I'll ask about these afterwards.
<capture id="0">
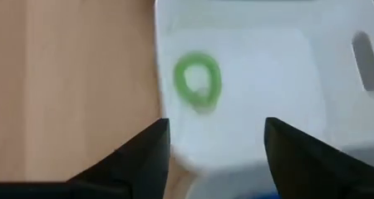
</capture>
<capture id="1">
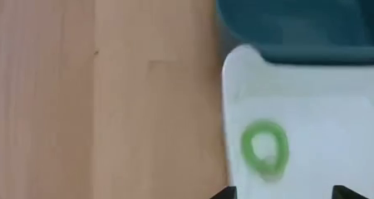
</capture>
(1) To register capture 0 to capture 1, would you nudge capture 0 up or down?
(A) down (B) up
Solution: (A)
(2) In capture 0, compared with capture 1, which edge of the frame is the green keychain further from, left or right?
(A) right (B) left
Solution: (A)
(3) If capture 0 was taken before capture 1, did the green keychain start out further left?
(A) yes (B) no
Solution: (A)
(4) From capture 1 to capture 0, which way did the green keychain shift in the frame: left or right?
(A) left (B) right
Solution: (A)
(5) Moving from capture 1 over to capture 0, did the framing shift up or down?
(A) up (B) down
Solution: (B)
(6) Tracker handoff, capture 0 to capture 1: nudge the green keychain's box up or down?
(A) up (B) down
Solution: (B)
